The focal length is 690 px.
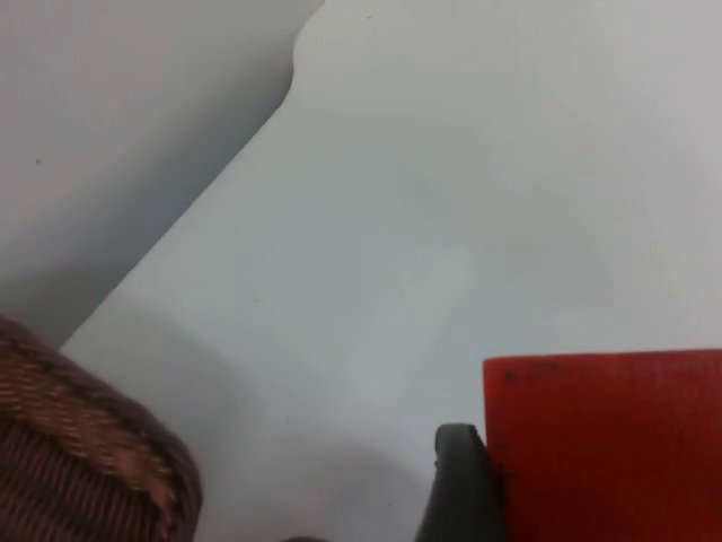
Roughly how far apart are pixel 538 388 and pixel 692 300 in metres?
0.28

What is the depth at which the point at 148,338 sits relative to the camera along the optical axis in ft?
1.30

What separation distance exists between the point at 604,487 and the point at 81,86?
346 mm

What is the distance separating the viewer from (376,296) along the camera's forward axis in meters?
0.38

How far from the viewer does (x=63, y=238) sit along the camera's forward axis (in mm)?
410

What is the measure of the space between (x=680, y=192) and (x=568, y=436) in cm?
31.5

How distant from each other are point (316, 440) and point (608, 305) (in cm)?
16.6

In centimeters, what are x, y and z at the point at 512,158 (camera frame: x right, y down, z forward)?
(8.5, -7.2, 40.1)

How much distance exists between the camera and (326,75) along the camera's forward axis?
447 millimetres

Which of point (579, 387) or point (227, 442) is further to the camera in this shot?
point (227, 442)

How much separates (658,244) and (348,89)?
20.7 centimetres

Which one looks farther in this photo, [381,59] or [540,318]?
[381,59]

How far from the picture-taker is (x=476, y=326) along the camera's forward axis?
366 millimetres

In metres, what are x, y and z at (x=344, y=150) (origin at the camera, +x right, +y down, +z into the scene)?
(-0.013, -0.081, 0.423)

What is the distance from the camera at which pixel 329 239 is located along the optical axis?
401 mm

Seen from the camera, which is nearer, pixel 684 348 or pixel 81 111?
pixel 684 348

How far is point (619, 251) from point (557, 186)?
50 mm

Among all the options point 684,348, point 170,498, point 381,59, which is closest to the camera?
point 170,498

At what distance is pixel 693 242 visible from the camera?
0.36m

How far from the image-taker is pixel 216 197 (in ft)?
1.40

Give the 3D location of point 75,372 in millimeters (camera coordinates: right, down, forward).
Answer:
(-134, 40, 321)

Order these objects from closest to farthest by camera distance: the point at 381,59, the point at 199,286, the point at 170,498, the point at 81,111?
the point at 170,498
the point at 81,111
the point at 199,286
the point at 381,59

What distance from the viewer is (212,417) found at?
1.219 feet
